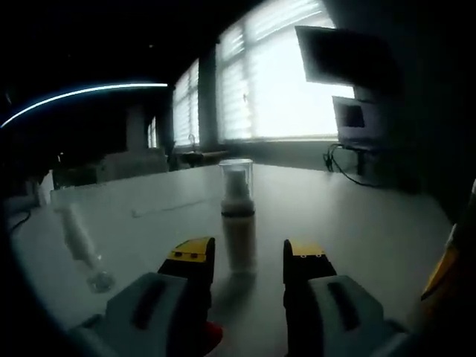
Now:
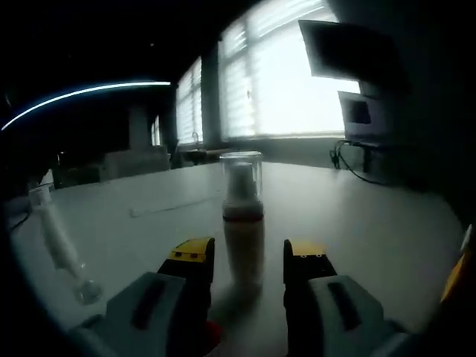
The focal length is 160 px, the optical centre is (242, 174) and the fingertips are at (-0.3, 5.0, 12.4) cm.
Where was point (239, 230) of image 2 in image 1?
[236, 229]
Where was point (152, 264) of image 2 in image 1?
[153, 264]
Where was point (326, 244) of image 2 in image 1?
[320, 244]
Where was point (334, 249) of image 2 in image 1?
[329, 249]
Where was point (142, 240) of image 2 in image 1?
[144, 239]
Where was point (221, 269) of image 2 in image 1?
[220, 268]
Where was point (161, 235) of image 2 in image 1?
[161, 234]
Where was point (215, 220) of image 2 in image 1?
[213, 220]
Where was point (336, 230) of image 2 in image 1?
[330, 230]
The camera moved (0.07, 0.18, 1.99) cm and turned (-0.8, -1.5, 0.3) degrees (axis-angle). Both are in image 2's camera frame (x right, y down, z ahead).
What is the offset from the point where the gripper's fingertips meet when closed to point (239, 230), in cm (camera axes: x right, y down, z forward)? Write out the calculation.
Same point in image 1: (236, 229)
Lens distortion: small
Corrected for the turn = (236, 229) rotated by (0.8, 1.5, -0.3) degrees = (240, 227)
Parallax in y = 227 - 230 = -3 px, too small to triangulate
Estimated depth ≈ 11.0 cm
Right of the camera ≈ -0.2 cm
Down from the camera ≈ 4.1 cm
From the fingertips = (right, down, depth) - fingertips = (-0.2, 4.1, 11.0) - (-0.3, 5.0, 12.4) = (0.1, -0.9, -1.4) cm
Between the fingers? yes
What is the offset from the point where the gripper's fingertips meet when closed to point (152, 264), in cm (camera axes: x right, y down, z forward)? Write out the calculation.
Same point in image 1: (153, 264)
Lens distortion: too large to triangulate
Estimated depth ≈ 15.9 cm
Right of the camera ≈ -11.6 cm
Down from the camera ≈ 11.7 cm
From the fingertips = (right, down, depth) - fingertips = (-11.6, 11.7, 15.9) - (-0.3, 5.0, 12.4) = (-11.3, 6.7, 3.5) cm
Between the fingers? no
